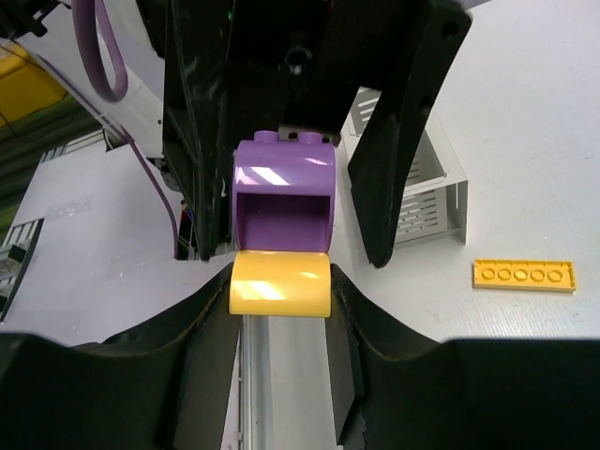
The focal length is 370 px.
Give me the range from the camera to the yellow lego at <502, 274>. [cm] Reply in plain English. The distance between the lens and the yellow lego at <502, 274> is 40.9 centimeters.
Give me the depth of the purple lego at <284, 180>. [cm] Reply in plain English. Looking through the camera, the purple lego at <284, 180> is about 11.3 centimeters away.
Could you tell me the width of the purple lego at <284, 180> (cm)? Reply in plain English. In reality, the purple lego at <284, 180> is 3.1 centimeters wide.
